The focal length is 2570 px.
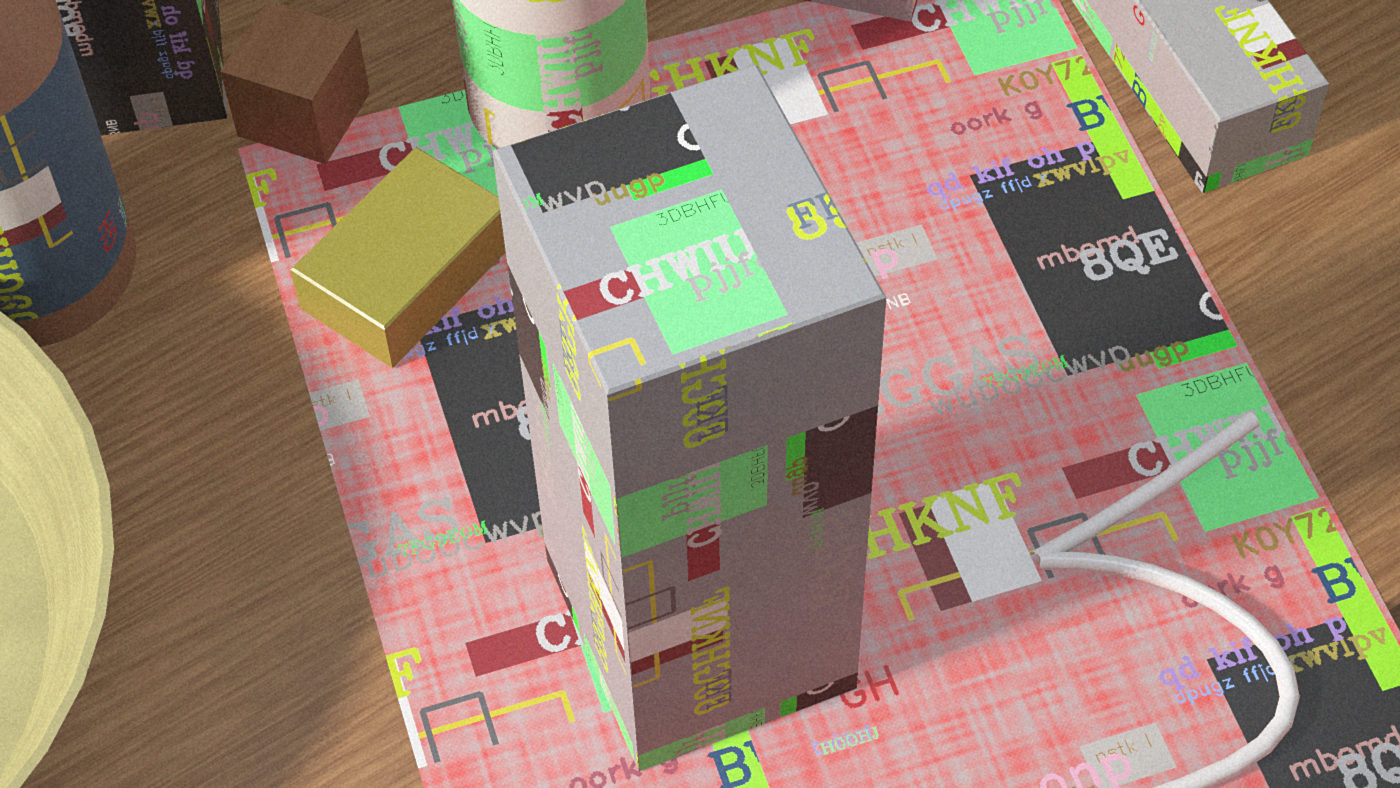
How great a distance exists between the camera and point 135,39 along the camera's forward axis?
31.92 inches

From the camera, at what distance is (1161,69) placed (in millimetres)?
822

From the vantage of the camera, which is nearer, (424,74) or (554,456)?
(554,456)

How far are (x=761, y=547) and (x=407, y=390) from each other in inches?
7.34

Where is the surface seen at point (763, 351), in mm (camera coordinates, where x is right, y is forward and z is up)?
(14, 568, 9)

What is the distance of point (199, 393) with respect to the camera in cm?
79.0

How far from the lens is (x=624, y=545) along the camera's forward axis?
2.009ft

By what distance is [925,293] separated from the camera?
31.73 inches

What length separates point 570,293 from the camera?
0.57 metres

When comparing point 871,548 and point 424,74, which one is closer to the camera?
point 871,548

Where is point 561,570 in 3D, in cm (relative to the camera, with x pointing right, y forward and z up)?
(-3.9, 73.1, -5.0)

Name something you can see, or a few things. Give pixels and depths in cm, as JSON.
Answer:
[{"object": "box", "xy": [697, 406], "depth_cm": 57.5}, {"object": "cube", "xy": [296, 81], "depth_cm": 81.5}]

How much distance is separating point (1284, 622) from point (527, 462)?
0.23 m

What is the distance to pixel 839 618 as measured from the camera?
0.69m

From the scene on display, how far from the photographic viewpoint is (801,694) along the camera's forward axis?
2.357 ft

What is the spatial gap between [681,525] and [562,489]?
0.216 feet

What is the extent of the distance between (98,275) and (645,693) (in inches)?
9.27

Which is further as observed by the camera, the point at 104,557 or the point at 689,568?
the point at 104,557
